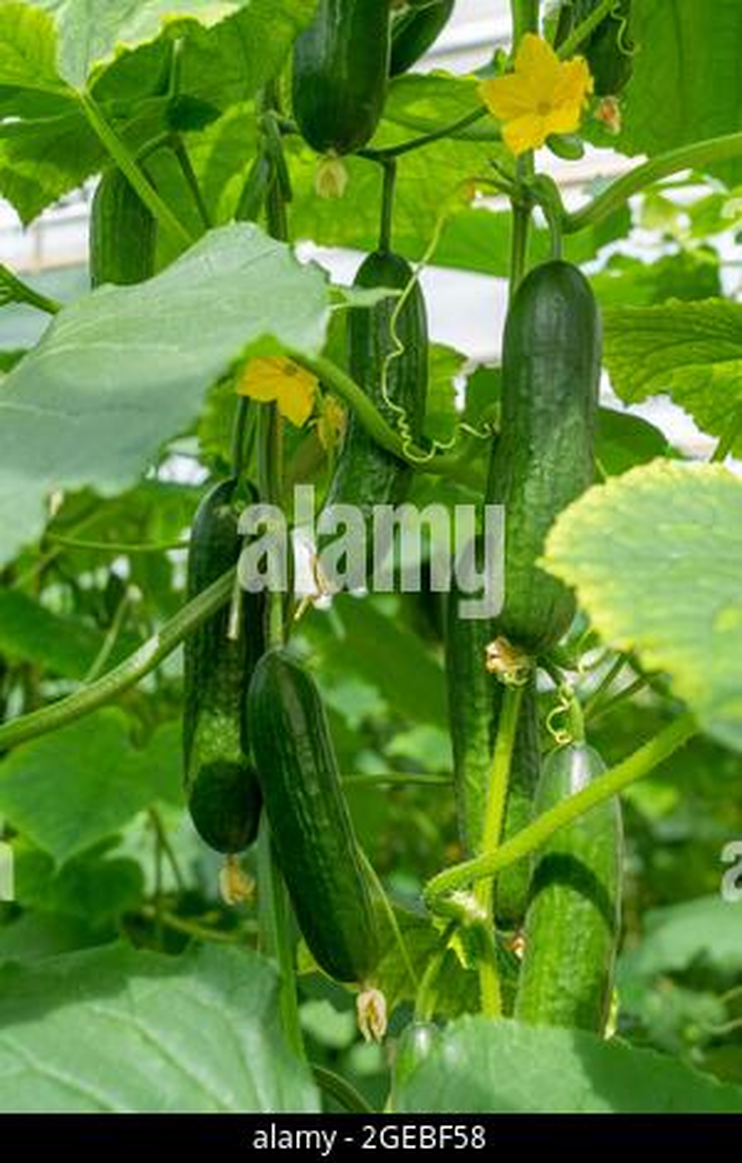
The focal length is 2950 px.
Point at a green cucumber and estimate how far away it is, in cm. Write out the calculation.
Location: (542, 441)
Endpoints: (528, 649), (557, 263)
Size in pixels = √((557 − 528)² + (649 − 263)²) = 387 px
True size ≈ 15.3 cm
Distance = focal length × true size / size in pixels = 2950 × 15.3 / 387 = 116.6 cm
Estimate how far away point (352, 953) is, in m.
1.190
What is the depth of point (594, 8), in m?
1.257
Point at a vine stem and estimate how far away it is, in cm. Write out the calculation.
Location: (565, 812)
Endpoints: (429, 901), (696, 726)
Size in pixels = √((696 − 429)² + (901 − 726)²) = 319 px
True size ≈ 12.0 cm
Distance = focal length × true size / size in pixels = 2950 × 12.0 / 319 = 111.0 cm
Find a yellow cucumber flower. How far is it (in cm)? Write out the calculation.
Location: (537, 95)
Endpoints: (503, 139), (575, 58)
Size in pixels = √((575 − 503)² + (139 − 58)²) = 108 px
True size ≈ 4.5 cm
Distance = focal length × true size / size in pixels = 2950 × 4.5 / 108 = 122.9 cm
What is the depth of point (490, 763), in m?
1.211
